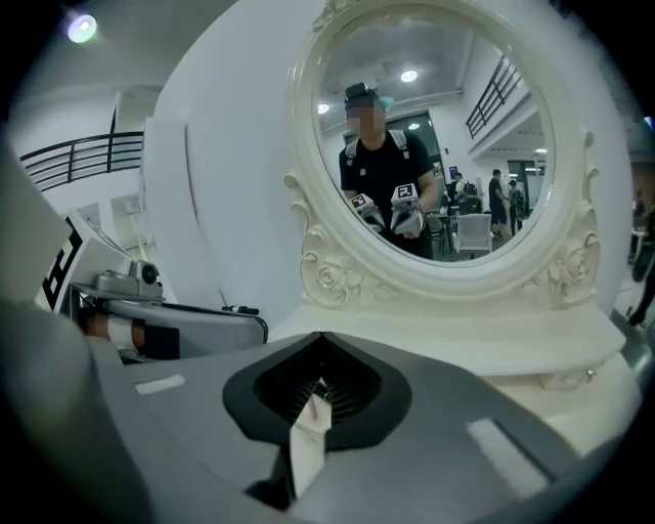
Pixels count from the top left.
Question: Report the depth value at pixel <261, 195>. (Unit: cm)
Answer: Close to 41.7 centimeters.

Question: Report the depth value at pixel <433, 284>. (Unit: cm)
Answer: Close to 22.2 centimeters.

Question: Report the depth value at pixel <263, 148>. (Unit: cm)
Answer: Close to 34.7 centimeters.

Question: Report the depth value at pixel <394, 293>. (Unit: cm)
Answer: Close to 27.7 centimeters.

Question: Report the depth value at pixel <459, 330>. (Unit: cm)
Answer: Close to 20.5 centimeters.

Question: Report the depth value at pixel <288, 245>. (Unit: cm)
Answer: Close to 42.7 centimeters.

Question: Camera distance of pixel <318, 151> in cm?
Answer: Close to 27.1 centimeters.

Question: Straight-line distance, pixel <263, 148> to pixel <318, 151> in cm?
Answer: roughly 18.9 centimeters

